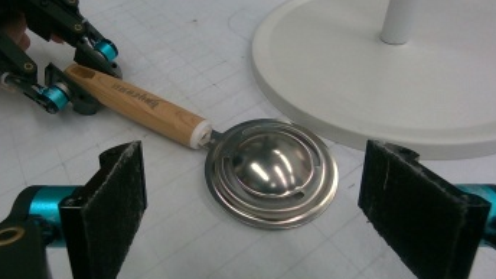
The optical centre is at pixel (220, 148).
Give the ladle's coordinates in the camera frame, in cm, with axes x right, y down, z forward.
[2.7, 0.8, 17.3]
Relative to the camera, where is the wooden handle? Axes are x right, y down, z forward; units are cm.
[-4.1, -2.2, 19.7]
